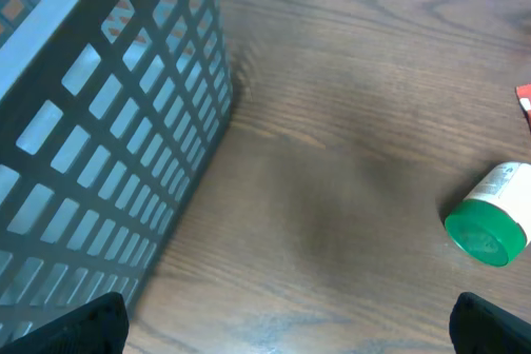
Along the line the hand is pointing, how far ahead of the fingertips does the green cap lie? Roughly is fine.
7 inches.
Work out how far left or right the green cap is from the claw. Roughly is fine.
7 inches right.
